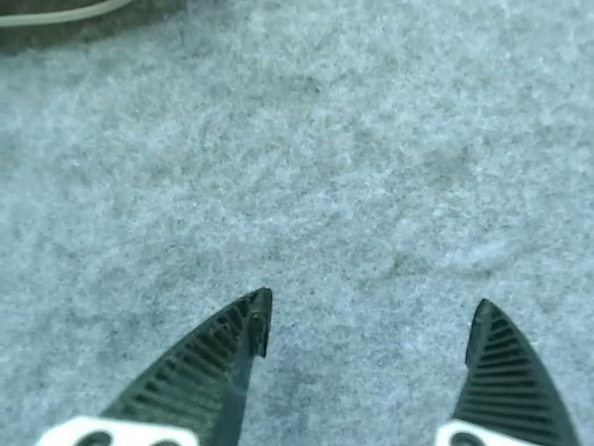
Query: Point to a grey felt-covered table.
Result: (371, 139)
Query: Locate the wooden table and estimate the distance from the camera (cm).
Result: Not found.
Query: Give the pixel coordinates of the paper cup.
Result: Not in the image.
Query: Give me the direct distance from point (466, 184) to point (51, 127). (in cm)
Result: 14.5 cm.
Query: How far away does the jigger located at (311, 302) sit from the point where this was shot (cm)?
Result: Not in frame.
Query: distance camera point (322, 345)
(in cm)
Result: 13.5 cm.
